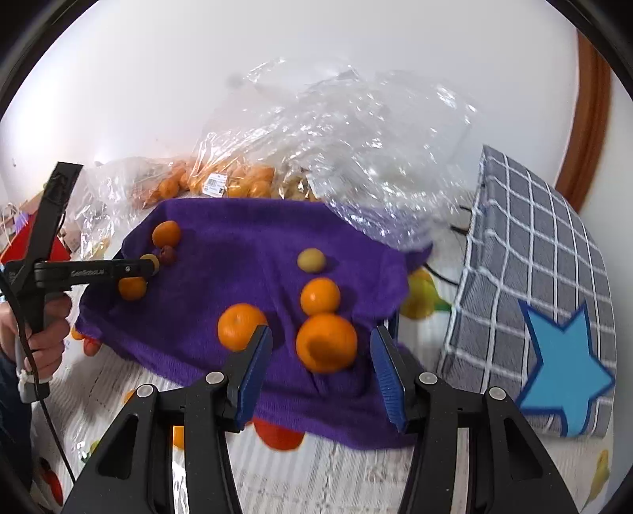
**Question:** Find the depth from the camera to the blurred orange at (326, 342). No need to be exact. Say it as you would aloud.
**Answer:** One hundred fifty-one millimetres.

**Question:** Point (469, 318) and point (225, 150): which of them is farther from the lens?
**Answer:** Point (225, 150).

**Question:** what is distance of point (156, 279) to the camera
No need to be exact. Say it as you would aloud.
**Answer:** Two hundred forty millimetres.

